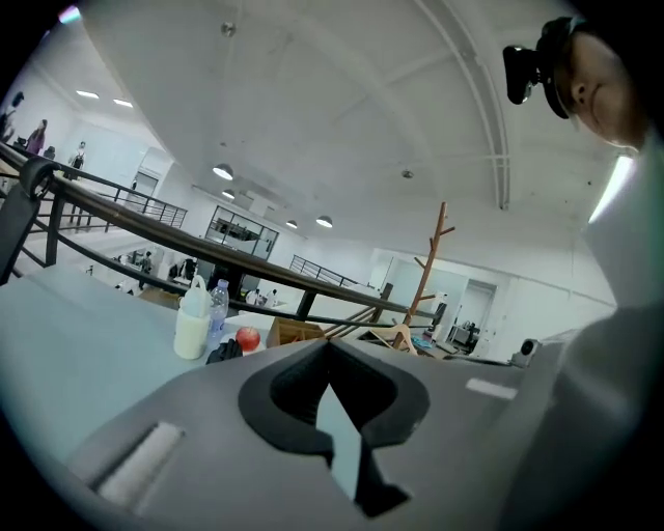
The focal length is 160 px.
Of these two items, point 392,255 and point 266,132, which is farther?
point 392,255

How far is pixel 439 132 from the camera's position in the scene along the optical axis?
5.578 feet

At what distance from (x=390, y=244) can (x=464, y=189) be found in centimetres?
211.8

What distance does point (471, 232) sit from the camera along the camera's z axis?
8.292 ft

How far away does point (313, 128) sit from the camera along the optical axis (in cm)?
271.7

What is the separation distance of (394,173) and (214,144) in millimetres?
5277

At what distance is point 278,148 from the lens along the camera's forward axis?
364.8cm

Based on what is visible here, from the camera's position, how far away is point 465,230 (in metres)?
2.626

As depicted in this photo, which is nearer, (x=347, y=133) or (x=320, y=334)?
(x=320, y=334)

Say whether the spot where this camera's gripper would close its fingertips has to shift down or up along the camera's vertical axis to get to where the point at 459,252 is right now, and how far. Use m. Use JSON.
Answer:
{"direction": "up", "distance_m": 0.249}

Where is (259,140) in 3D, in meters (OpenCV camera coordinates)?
(-1.849, -3.293, 3.411)

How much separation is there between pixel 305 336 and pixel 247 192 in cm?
685.2

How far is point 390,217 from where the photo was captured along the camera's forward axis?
4.045 metres

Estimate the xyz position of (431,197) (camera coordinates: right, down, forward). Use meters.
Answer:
(2.531, -1.601, 3.315)

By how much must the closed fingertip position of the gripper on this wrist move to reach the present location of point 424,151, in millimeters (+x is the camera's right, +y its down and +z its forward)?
(1726, -2045, 2111)

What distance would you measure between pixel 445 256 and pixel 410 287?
1878 millimetres

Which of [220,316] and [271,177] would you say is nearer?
[220,316]

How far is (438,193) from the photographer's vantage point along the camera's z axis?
305.4 centimetres

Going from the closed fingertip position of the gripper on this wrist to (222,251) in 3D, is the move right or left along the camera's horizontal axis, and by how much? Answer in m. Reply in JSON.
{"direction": "left", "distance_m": 0.444}

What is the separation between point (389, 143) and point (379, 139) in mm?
212

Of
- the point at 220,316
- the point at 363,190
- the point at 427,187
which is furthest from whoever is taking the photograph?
the point at 363,190

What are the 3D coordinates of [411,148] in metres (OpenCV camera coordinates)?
(1.524, -2.092, 2.320)

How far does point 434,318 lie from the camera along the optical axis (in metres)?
2.468

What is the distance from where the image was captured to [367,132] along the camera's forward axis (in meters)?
2.403

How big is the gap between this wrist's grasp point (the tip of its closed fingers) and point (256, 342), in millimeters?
468

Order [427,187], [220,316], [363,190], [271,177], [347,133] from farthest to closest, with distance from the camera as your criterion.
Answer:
[271,177], [363,190], [427,187], [347,133], [220,316]

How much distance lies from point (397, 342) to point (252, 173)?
6.643 meters
